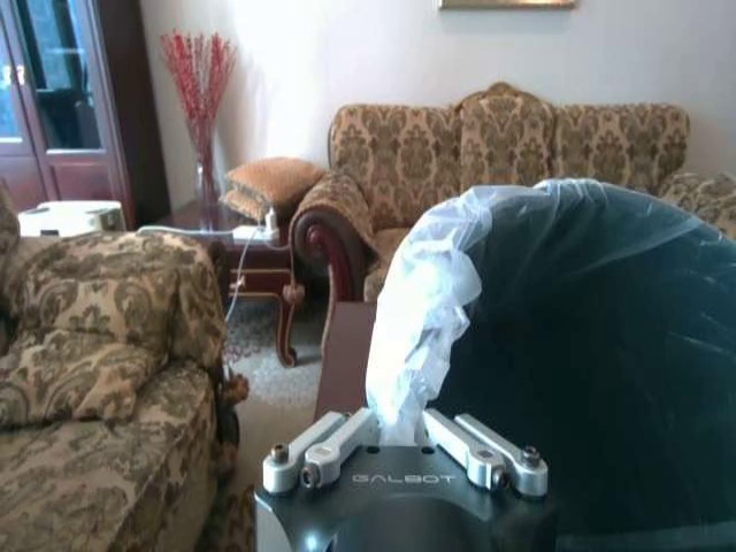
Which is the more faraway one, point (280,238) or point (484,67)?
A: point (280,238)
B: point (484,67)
B
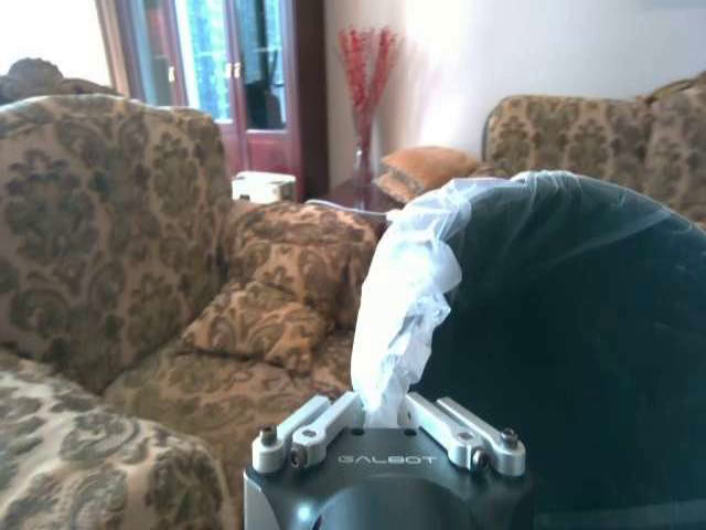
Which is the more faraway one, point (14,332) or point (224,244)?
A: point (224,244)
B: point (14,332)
A
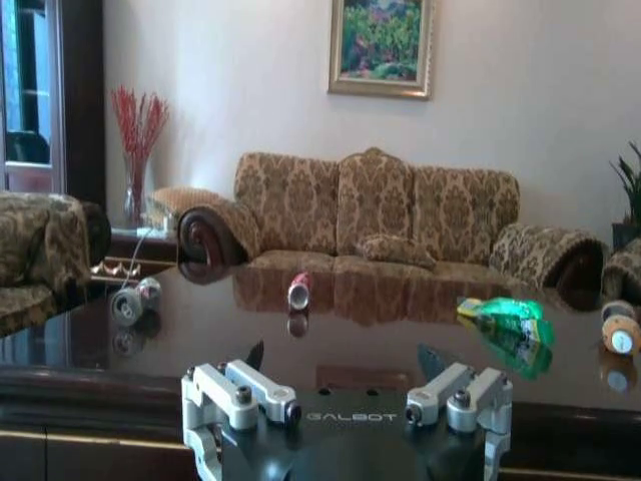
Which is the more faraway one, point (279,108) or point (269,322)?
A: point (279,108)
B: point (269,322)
A
